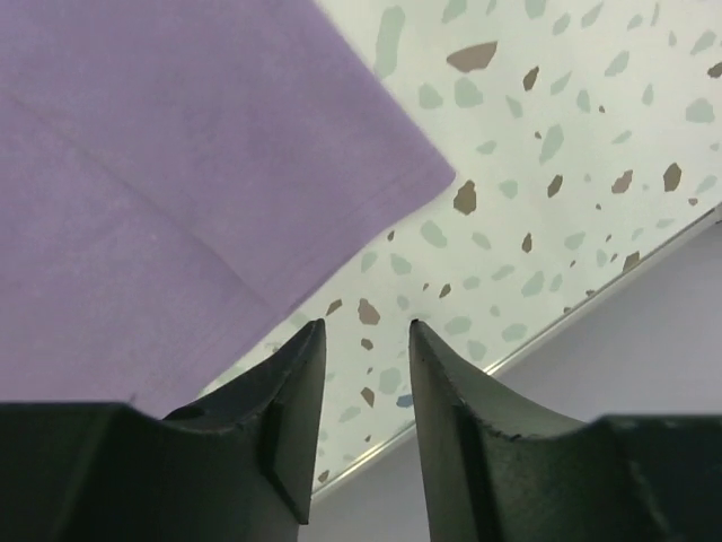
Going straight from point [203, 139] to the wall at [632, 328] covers 0.325 metres.
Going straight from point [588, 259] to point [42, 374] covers 0.335 metres.
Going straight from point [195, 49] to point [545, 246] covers 0.225 metres.
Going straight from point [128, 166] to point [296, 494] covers 0.176 metres.
